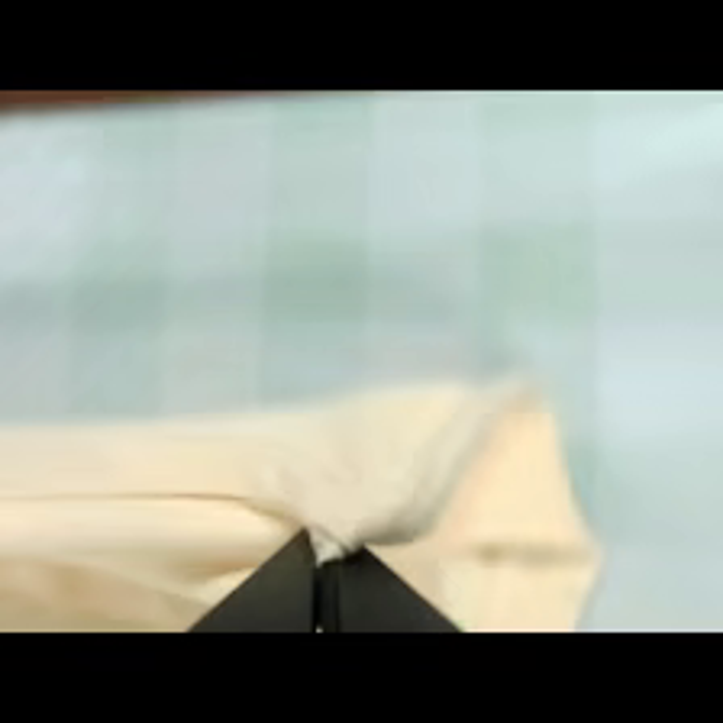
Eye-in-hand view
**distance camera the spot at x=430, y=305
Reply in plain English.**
Around 27.2 centimeters.

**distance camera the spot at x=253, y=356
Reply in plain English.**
Around 28.2 centimeters.

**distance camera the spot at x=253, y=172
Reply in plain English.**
Around 29.6 centimeters.

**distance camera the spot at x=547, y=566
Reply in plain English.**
Around 24.4 centimeters.

